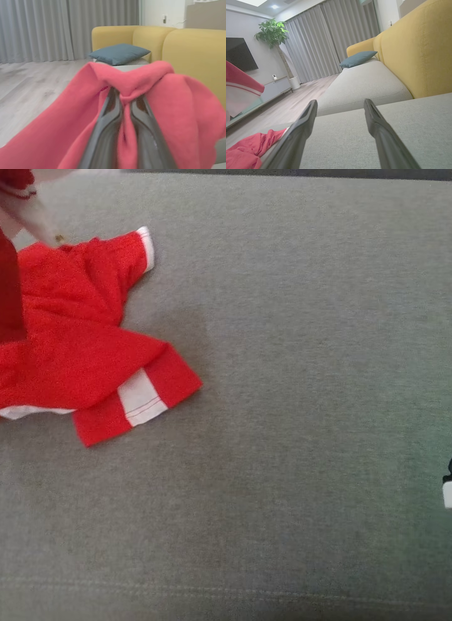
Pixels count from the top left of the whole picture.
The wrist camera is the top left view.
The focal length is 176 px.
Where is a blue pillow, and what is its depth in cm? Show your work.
Position in the image: (119, 53)
Opposite edges: (95, 59), (146, 49)
Apparent span = sqrt((146 - 95)**2 + (59 - 49)**2) = 52 px
Physical span ~ 52.8 cm
Distance from the camera = focal length * physical span / apparent span = 176 * 52.8 / 52 = 178.7 cm
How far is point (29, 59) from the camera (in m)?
3.48
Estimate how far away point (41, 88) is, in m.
2.08
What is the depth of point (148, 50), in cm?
183.5
